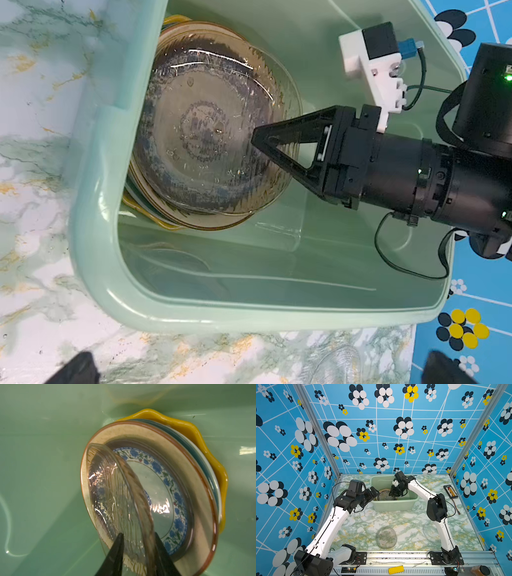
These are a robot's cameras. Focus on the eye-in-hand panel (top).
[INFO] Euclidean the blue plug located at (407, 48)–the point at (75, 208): 27.6 centimeters.
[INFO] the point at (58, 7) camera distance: 27.2 centimeters.
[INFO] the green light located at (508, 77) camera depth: 21.1 centimeters.
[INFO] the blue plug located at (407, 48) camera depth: 27.8 centimeters.
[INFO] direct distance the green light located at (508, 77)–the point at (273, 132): 17.1 centimeters.
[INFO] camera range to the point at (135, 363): 33.1 centimeters.
